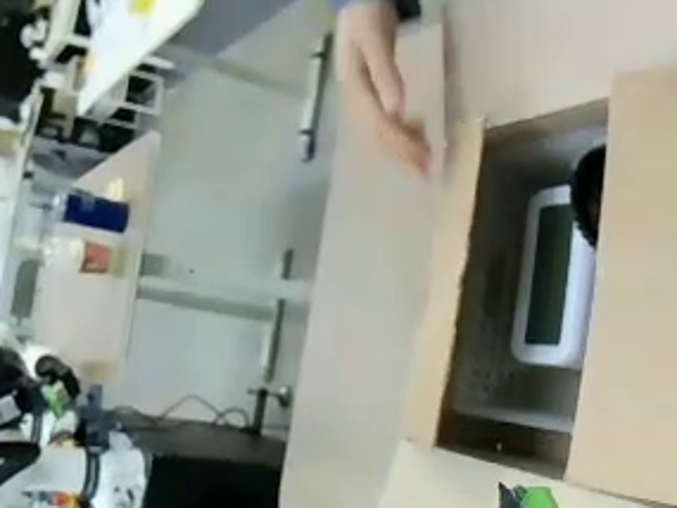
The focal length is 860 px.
Question: For my depth test, please say which of the spot at x=314, y=36 and the spot at x=15, y=388 is the farther object.
Answer: spot at x=314, y=36

Question: Which object lies further away from the lens, the spot at x=276, y=72 or the spot at x=146, y=181?
Answer: spot at x=276, y=72

Question: What's the camera's distance to the spot at x=298, y=55 in feet?
Answer: 10.7

